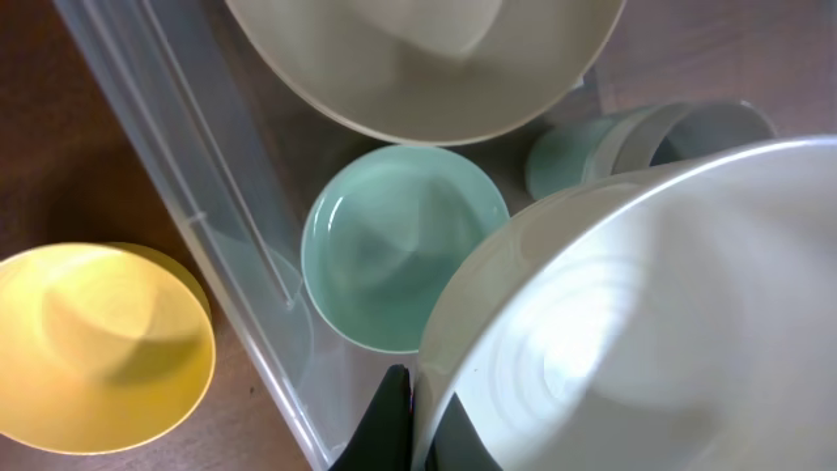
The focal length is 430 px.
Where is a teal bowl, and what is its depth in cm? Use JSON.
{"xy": [408, 209], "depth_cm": 28.2}
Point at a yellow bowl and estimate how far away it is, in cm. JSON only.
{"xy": [109, 340], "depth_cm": 26.1}
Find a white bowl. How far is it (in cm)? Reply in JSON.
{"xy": [425, 71], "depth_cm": 24.6}
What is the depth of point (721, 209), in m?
0.107
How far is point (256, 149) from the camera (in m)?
0.258
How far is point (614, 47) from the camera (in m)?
0.299
